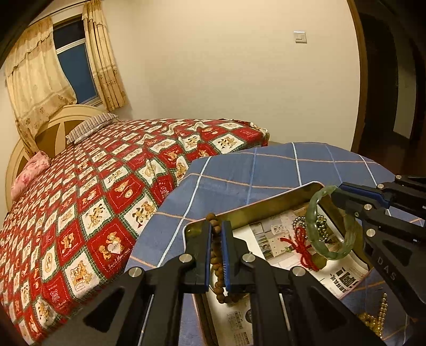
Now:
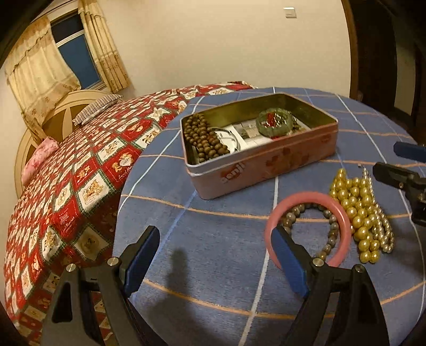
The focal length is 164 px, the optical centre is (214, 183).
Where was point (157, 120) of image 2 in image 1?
[150, 184]
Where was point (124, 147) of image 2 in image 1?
[111, 221]
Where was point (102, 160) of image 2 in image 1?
[87, 232]
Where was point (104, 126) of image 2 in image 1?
[93, 160]
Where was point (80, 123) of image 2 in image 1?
[73, 142]
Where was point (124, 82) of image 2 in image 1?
[121, 100]
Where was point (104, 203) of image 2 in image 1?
[96, 291]
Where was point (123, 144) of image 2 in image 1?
[109, 215]
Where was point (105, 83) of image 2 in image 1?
[101, 100]
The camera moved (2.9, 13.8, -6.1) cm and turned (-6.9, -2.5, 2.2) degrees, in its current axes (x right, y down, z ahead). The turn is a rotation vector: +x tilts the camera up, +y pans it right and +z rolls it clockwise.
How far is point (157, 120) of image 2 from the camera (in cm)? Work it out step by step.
Same point in image 1: (150, 184)
Lens distortion: too large to triangulate
Estimated depth ≈ 41.0 cm
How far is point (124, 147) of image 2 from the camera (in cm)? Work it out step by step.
Same point in image 1: (111, 221)
Lens distortion: too large to triangulate
Estimated depth ≈ 35.1 cm
